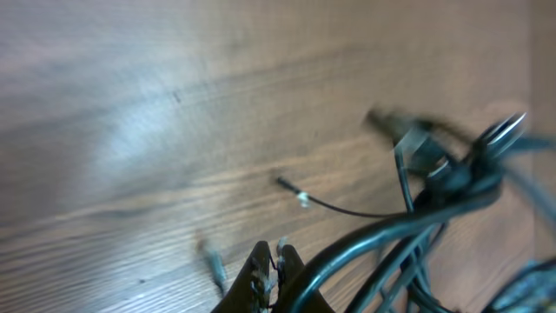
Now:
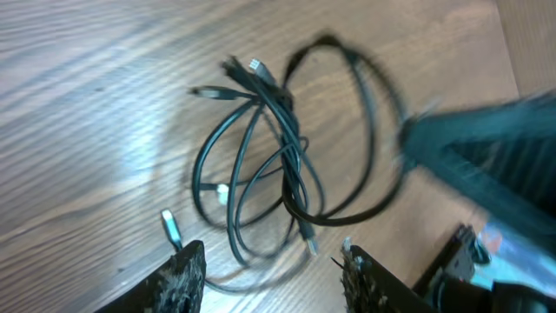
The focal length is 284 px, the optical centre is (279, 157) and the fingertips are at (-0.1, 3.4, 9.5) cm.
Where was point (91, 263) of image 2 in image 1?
[117, 268]
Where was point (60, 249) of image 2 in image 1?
[93, 246]
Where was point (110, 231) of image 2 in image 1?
[145, 239]
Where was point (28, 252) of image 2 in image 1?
[64, 242]
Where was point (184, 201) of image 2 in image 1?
[220, 225]
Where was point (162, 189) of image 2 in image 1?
[204, 208]
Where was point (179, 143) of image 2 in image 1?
[231, 168]
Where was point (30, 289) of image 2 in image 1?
[53, 281]
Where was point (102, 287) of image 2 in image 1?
[119, 295]
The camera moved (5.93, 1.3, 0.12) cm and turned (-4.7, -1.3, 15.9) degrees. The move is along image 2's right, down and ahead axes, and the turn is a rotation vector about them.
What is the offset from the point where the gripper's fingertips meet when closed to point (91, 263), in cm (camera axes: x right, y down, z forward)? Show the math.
Same point in image 1: (117, 268)
Lens distortion: small
Corrected for the turn = (117, 268) rotated by (4.7, 1.3, -15.9) degrees = (162, 278)
Shift in x = 162 − 91 = 71 px
Pixels from centre = 162 − 279 = -117 px
Depth = (focal length × move right − pixels from centre × move ahead) / shift = (284 × 5.93 − (-117) × 0.12) / 71 = (1684.12 − (-14.04)) / 71 = 1698.16 / 71 = 23.9 cm
Right of the camera ≈ -16.1 cm
Down from the camera ≈ 9.1 cm
Offset = (right, down, depth) − fingertips = (-16.1, 9.1, 23.9) − (-0.1, 3.4, 9.5) = (-16.0, 5.7, 14.4) cm
If I closed now, would that point be between the fingertips? no
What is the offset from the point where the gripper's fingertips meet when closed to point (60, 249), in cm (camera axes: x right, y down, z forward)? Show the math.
Same point in image 1: (93, 246)
Lens distortion: small
Corrected for the turn = (93, 246) rotated by (4.7, 1.3, -15.9) degrees = (134, 265)
Shift in x = 134 − 60 = 74 px
Pixels from centre = 134 − 279 = -145 px
Depth = (focal length × move right − pixels from centre × move ahead) / shift = (284 × 5.93 − (-145) × 0.12) / 74 = (1684.12 − (-17.4)) / 74 = 1701.52 / 74 = 23.0 cm
Right of the camera ≈ -18.0 cm
Down from the camera ≈ 7.6 cm
Offset = (right, down, depth) − fingertips = (-18.0, 7.6, 23.0) − (-0.1, 3.4, 9.5) = (-17.9, 4.2, 13.5) cm
If I closed now, would that point be between the fingertips? no
